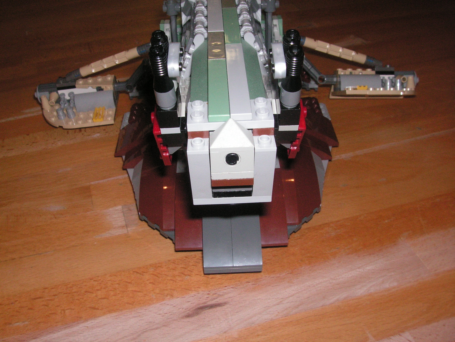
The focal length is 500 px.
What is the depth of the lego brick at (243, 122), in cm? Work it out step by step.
Edges: (187, 117), (273, 113)
Actual size ≈ 3.2 cm
Size in pixels = √((273 - 187)² + (117 - 113)²) = 86 px
Distance = focal length · actual size / size in pixels = 500 · 3.2 / 86 = 18.6 cm
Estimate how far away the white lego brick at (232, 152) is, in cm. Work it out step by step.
Edges: (231, 118), (231, 179)
Actual size ≈ 2.3 cm
Size in pixels = 179 - 118 = 61 px
Distance = focal length · actual size / size in pixels = 500 · 2.3 / 61 = 18.9 cm
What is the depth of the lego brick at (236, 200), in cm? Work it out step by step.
Edges: (193, 201), (271, 199)
Actual size ≈ 3.3 cm
Size in pixels = √((271 - 193)² + (201 - 199)²) = 78 px
Distance = focal length · actual size / size in pixels = 500 · 3.3 / 78 = 21.2 cm
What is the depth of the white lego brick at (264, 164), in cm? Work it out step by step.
Edges: (264, 134), (263, 201)
Actual size ≈ 2.6 cm
Size in pixels = √((264 - 263)² + (201 - 134)²) = 67 px
Distance = focal length · actual size / size in pixels = 500 · 2.6 / 67 = 19.4 cm
